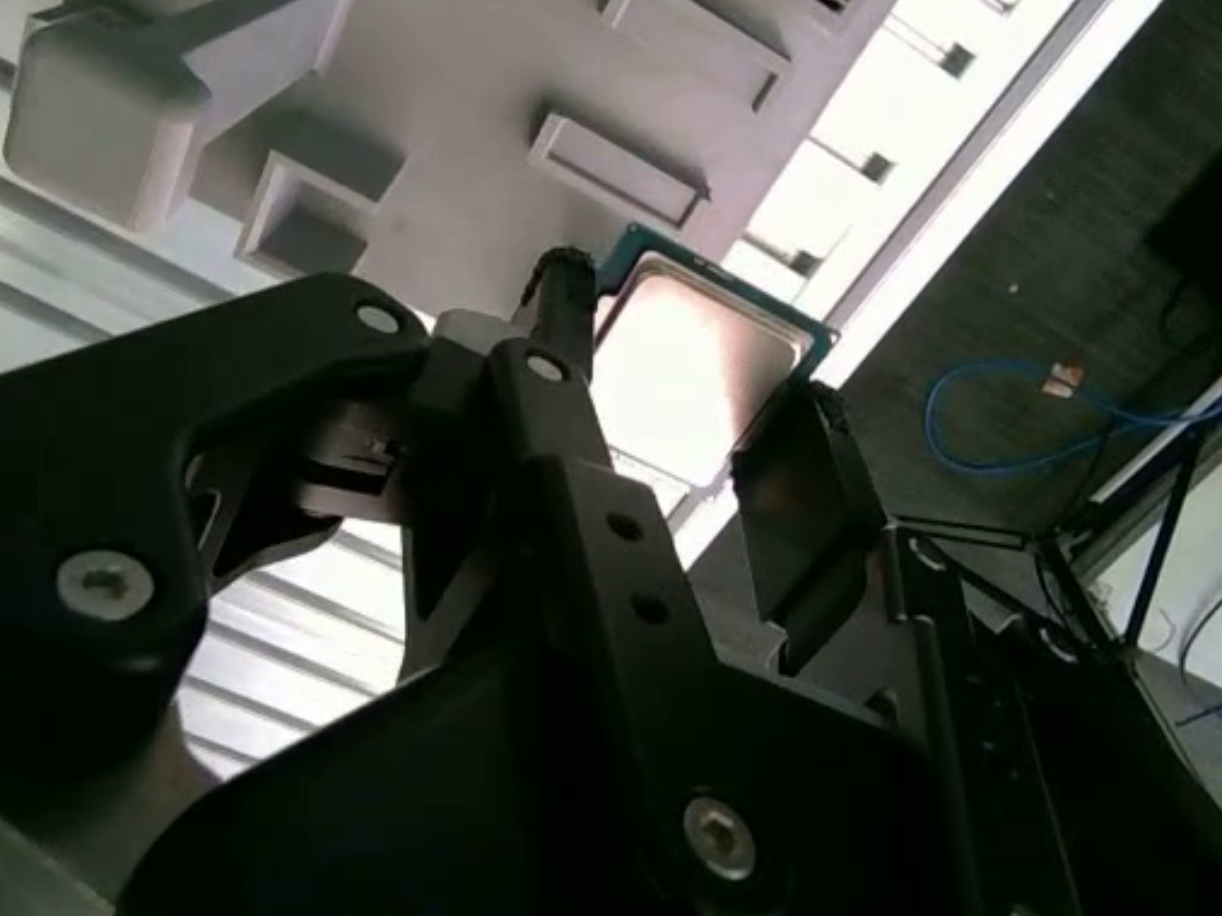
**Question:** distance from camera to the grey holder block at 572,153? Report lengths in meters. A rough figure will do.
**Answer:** 0.30 m

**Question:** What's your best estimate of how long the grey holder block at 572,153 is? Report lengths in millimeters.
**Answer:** 55 mm

